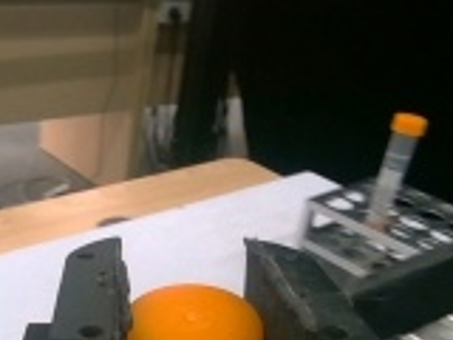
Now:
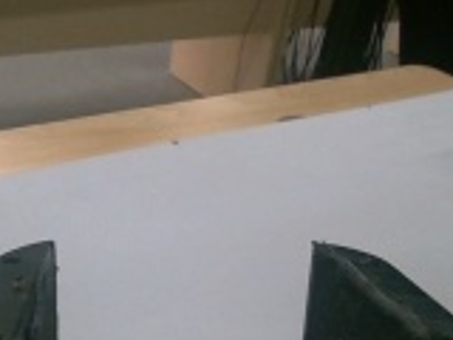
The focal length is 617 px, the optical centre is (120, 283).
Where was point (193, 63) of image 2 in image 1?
[61, 138]
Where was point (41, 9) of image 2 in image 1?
out of view
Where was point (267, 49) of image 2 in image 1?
[127, 125]
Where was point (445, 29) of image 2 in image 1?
[279, 108]
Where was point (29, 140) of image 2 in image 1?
out of view
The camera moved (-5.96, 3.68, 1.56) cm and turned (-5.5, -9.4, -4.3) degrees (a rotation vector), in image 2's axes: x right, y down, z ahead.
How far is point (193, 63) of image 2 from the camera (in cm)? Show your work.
Same point in image 1: (61, 138)
Lens distortion: small
Corrected for the turn = (61, 138) rotated by (5.5, 9.4, 4.3) degrees = (176, 74)
Disparity in x = 176 - 193 = -17 px
Pixels from centre = 176 - 120 = 56 px
Depth = (focal length * move right - pixels from centre * move ahead) / disparity = (617 * (-5.96) - 56 * 1.56) / (-17) = (-3677.32 - 87.36) / (-17) = -3764.68 / (-17) = 221.5 cm
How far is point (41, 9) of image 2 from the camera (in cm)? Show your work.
Same point in image 1: out of view, so can't triangulate
Depth by eye ~ 149.5 cm
